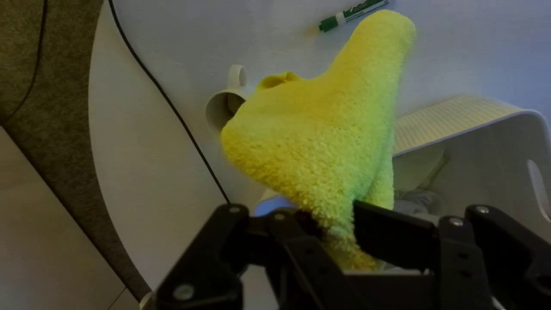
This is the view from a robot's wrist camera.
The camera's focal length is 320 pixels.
Which one is less deep in the scene, the spot at pixel (x=76, y=38) or the spot at pixel (x=525, y=73)?
Answer:
the spot at pixel (x=525, y=73)
Depth estimate for the spot at pixel (x=81, y=105), please.
Answer:
around 1.53 m
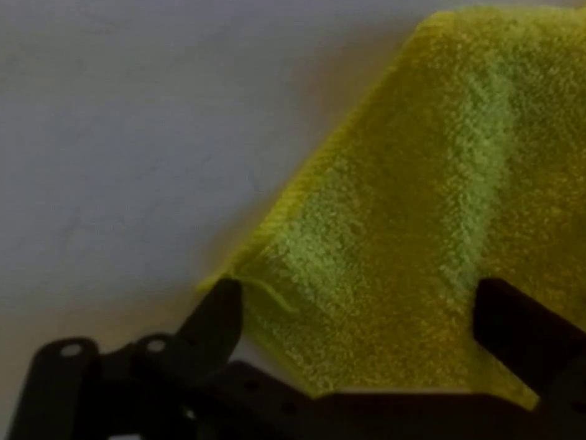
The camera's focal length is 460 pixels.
Which one is less deep in the scene, the spot at pixel (x=525, y=416) or the spot at pixel (x=84, y=223)?
Answer:
the spot at pixel (x=525, y=416)
Depth estimate for the spot at pixel (x=396, y=381), please.
Answer:
around 0.15 m
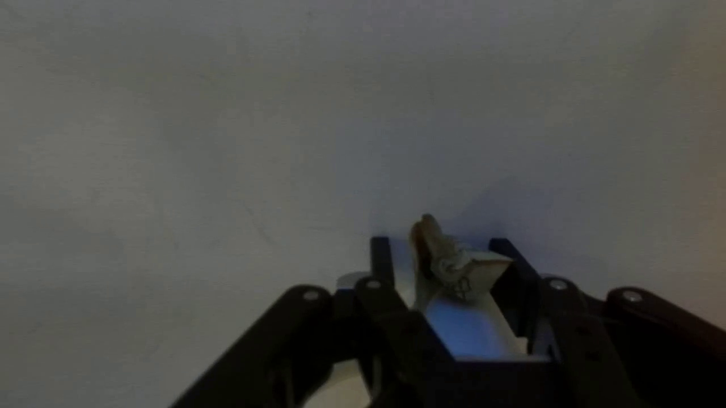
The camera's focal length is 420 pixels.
Which one is less deep in the scene, the spot at pixel (x=14, y=286) or the spot at pixel (x=159, y=180)?
Answer:
the spot at pixel (x=159, y=180)
Depth estimate for the spot at pixel (x=463, y=338), please.
Answer:
around 0.14 m
